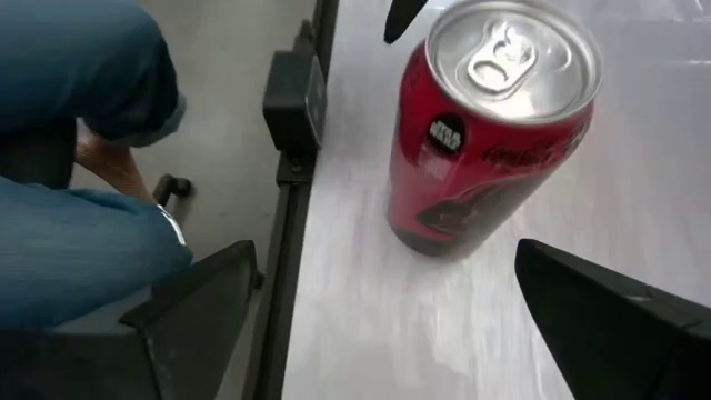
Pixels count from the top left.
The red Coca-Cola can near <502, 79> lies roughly 6.4 cm from the fingertips.
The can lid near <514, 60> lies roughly 7.1 cm from the fingertips.
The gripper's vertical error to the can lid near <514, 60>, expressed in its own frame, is 5.7 cm up.
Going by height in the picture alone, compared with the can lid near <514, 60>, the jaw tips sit lower.
